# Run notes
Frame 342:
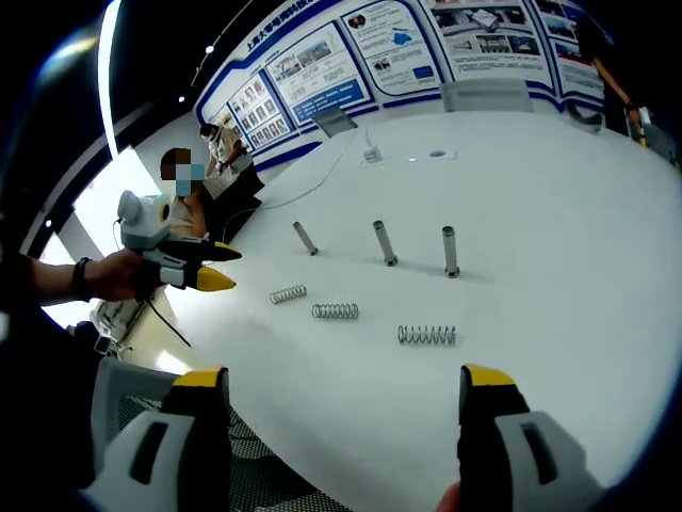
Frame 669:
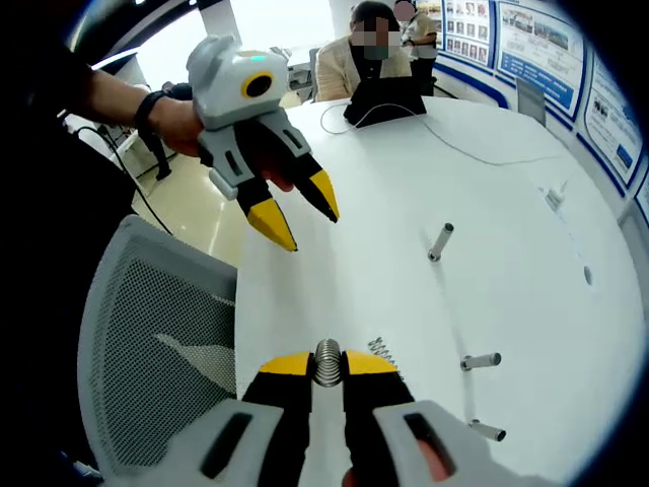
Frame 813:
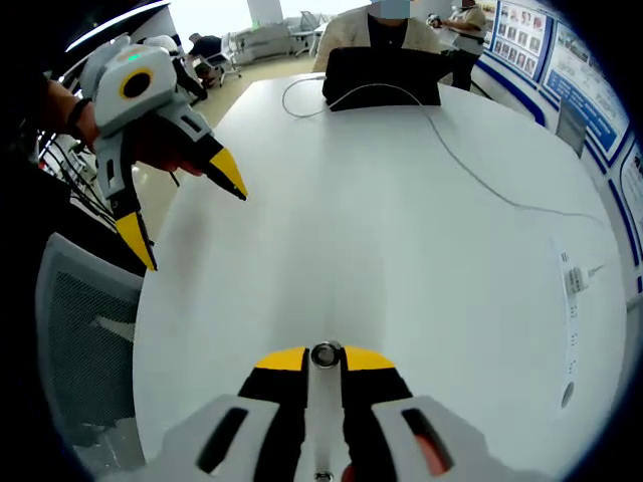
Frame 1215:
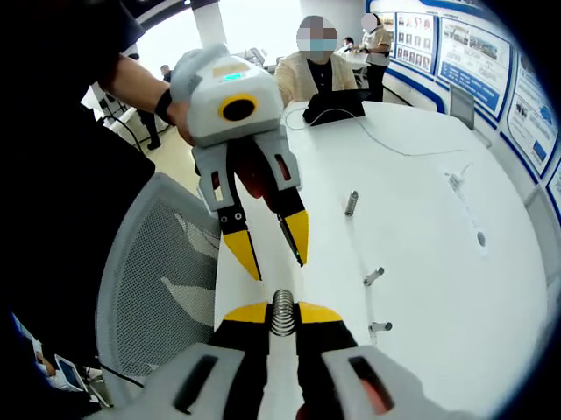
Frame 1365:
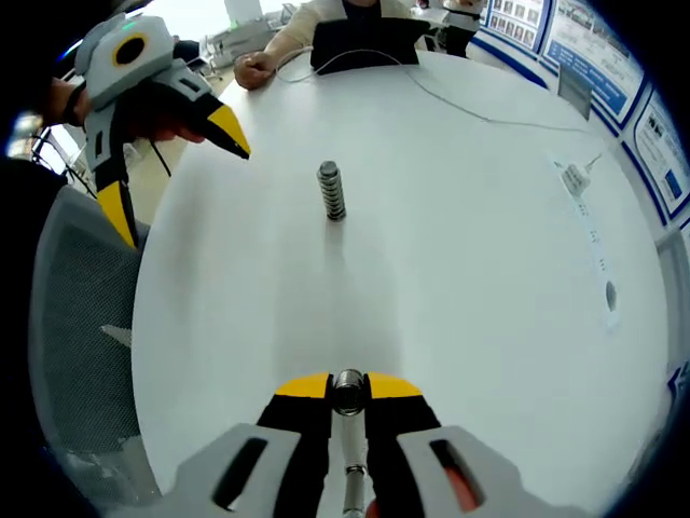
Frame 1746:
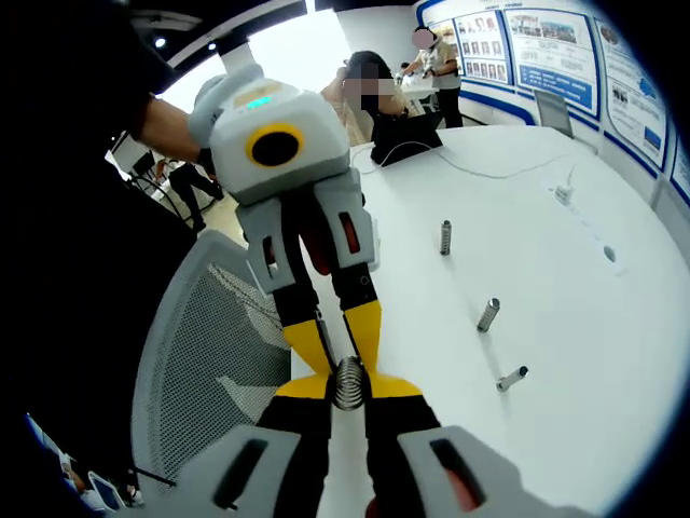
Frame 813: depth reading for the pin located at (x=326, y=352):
10.6 cm
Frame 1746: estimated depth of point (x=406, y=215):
39.7 cm
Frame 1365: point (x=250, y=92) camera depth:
30.4 cm
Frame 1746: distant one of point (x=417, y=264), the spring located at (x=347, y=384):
Point (x=417, y=264)
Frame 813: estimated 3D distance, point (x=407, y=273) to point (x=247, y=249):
15.3 cm
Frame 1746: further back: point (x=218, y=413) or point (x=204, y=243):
Point (x=204, y=243)
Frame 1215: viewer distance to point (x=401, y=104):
215.8 cm
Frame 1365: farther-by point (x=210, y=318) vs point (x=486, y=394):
3.1 cm
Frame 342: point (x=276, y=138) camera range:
282.6 cm
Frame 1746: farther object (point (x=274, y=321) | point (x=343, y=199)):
Point (x=274, y=321)
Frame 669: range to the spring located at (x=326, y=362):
10.8 cm
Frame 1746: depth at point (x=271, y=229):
13.2 cm
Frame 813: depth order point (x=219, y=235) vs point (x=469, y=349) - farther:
Point (x=219, y=235)
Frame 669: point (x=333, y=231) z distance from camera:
27.1 cm
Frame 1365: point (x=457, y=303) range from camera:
15.8 cm
